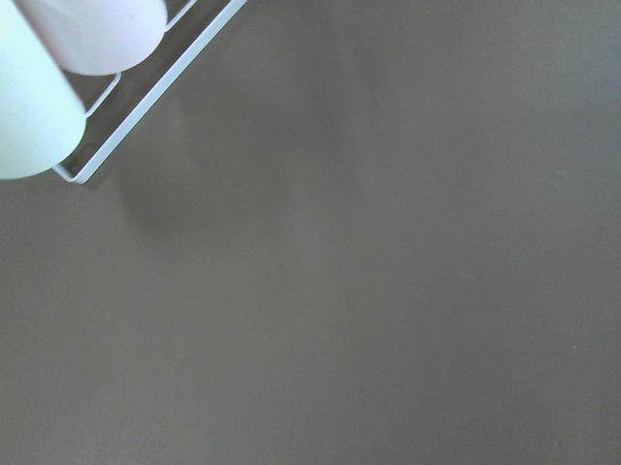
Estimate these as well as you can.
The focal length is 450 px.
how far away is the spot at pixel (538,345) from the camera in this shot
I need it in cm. around 30.8 centimetres
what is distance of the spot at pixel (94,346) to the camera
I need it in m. around 0.327 metres
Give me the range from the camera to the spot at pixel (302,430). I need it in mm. around 318 millimetres
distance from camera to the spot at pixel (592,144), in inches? around 12.1 inches
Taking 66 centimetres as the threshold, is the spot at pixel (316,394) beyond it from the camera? no
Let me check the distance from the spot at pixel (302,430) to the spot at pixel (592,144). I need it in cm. around 28.2 centimetres
